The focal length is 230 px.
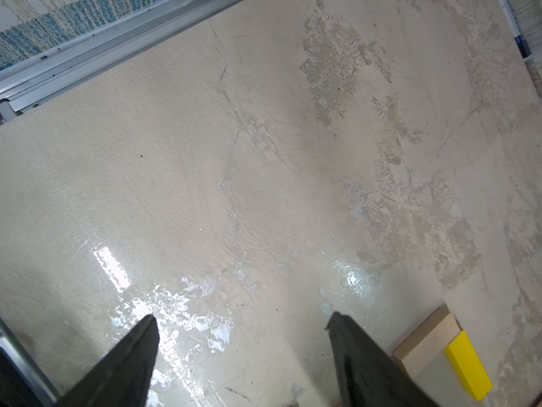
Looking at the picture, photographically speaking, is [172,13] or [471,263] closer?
[172,13]

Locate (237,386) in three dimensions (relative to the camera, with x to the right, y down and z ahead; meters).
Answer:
(-0.036, 0.181, 0.243)

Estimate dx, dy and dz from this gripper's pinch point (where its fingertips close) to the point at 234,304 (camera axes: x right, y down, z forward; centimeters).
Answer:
(-3.2, 5.1, 14.6)

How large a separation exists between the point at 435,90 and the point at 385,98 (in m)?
0.081

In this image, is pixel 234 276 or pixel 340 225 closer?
pixel 234 276

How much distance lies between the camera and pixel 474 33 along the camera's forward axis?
0.344 metres

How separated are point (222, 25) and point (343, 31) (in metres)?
0.148

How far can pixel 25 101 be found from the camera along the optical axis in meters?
0.203

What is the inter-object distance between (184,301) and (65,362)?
0.112m

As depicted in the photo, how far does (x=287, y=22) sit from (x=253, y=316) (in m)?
0.313

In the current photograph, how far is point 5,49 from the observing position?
19.8 cm

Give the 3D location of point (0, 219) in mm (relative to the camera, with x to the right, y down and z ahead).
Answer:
(-236, 14, 179)

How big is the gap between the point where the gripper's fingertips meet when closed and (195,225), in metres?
0.154

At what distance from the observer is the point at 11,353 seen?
182mm

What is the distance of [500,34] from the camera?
36.0cm

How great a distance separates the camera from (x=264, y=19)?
0.831 feet

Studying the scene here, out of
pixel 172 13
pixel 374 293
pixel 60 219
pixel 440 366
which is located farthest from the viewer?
pixel 440 366

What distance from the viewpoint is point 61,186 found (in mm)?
193

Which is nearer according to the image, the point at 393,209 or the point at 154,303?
the point at 154,303

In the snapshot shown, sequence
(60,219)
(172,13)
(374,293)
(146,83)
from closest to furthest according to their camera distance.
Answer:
(60,219)
(146,83)
(172,13)
(374,293)

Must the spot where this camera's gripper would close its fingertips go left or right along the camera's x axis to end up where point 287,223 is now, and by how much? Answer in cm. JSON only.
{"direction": "right", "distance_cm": 2.5}

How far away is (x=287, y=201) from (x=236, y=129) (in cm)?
9.3

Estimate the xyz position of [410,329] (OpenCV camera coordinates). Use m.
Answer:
(0.177, 0.151, 0.312)

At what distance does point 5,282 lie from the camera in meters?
0.180

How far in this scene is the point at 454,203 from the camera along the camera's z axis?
1.088 ft

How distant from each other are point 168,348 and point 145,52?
27.9 cm

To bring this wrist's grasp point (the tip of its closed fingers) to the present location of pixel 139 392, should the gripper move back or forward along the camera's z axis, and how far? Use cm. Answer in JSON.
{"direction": "back", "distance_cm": 1.7}
